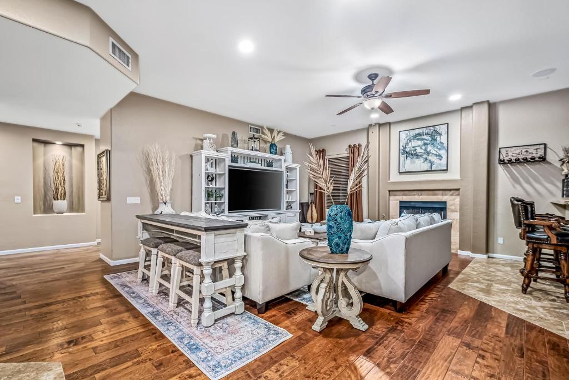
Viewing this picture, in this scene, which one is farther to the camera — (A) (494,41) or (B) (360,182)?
(A) (494,41)

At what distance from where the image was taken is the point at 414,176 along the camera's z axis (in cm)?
566

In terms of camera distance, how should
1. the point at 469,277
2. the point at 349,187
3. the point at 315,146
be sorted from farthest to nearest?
1. the point at 315,146
2. the point at 469,277
3. the point at 349,187

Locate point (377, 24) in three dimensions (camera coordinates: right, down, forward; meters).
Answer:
(0.92, -1.63, 2.55)

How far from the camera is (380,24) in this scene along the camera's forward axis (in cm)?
254

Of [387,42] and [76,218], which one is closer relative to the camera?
[387,42]

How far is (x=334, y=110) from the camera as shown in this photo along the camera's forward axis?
5191mm

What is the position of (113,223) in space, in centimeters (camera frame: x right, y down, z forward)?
(-270, 53, 407)

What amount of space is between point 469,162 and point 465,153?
19 centimetres

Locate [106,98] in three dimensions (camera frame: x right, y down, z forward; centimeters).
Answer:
(-243, -125, 352)

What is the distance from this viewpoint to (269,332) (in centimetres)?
207

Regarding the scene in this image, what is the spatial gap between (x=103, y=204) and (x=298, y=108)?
12.8 ft

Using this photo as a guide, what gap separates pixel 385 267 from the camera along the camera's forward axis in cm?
249

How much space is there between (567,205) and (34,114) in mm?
8754

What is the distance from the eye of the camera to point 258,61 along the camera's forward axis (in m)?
3.23

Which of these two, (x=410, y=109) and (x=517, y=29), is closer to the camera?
(x=517, y=29)

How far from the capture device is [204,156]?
4.63m

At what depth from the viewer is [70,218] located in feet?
18.0

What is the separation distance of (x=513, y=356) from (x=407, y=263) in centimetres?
90

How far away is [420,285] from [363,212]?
369 cm

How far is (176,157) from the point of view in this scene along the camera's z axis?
4734 millimetres

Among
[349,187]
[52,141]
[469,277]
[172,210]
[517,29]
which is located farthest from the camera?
[52,141]

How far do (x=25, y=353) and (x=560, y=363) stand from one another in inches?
145
